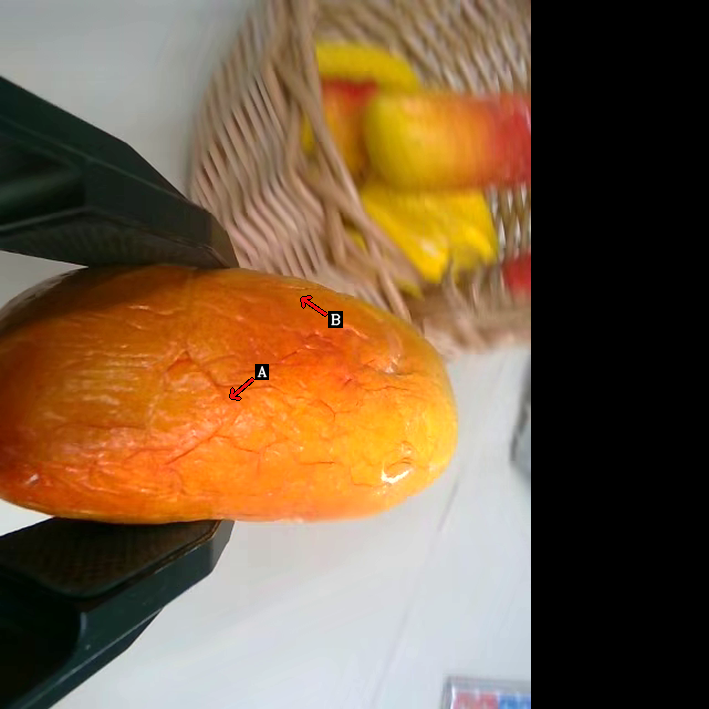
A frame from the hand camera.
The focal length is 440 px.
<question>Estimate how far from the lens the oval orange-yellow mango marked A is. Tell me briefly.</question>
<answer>About 2.6 in from the camera.</answer>
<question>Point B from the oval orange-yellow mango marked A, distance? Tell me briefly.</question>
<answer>roughly 0.9 in</answer>
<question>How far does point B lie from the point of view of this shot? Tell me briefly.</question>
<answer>3.0 in from the camera.</answer>
